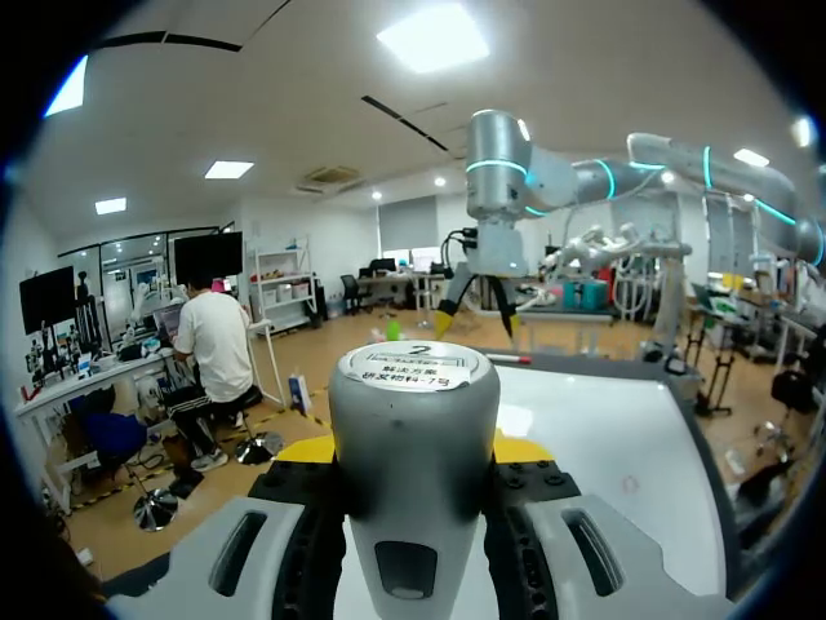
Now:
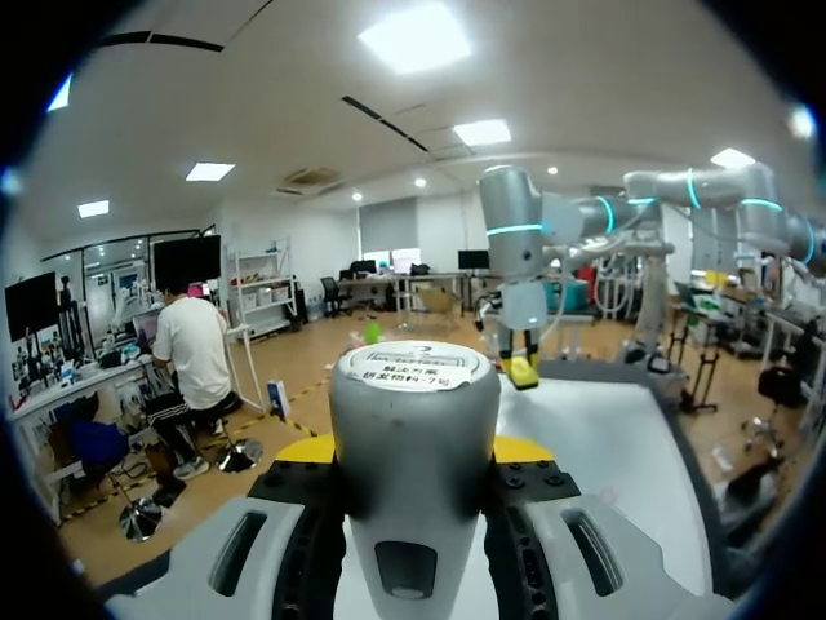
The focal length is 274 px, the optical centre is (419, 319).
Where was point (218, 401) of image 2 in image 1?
[240, 394]
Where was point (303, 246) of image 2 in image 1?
[324, 243]
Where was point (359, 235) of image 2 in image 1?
[379, 234]
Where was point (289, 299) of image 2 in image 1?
[309, 295]
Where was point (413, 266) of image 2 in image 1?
[433, 265]
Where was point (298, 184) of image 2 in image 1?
[318, 182]
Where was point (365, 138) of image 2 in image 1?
[385, 137]
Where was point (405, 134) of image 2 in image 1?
[425, 134]
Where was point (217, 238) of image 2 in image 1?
[238, 234]
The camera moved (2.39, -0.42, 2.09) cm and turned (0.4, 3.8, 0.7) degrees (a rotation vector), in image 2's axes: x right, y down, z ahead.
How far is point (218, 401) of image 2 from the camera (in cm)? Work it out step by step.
In image 1: (240, 394)
Lens distortion: too large to triangulate
Estimated depth ≈ 116.1 cm
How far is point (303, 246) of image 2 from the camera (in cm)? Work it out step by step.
In image 1: (324, 243)
Lens distortion: too large to triangulate
Estimated depth ≈ 502.7 cm
